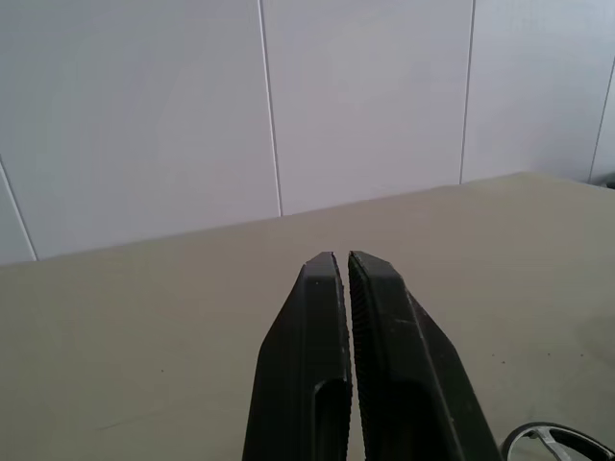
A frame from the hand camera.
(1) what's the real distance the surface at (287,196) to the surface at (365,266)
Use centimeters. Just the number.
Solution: 58.7
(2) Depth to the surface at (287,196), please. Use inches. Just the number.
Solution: 26.2
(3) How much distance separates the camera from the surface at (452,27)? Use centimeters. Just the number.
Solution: 68.1
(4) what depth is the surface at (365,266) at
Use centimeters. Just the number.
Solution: 8.4
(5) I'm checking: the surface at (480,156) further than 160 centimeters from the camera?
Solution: Nope.
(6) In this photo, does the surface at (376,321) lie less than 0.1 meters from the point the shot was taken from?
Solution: Yep.
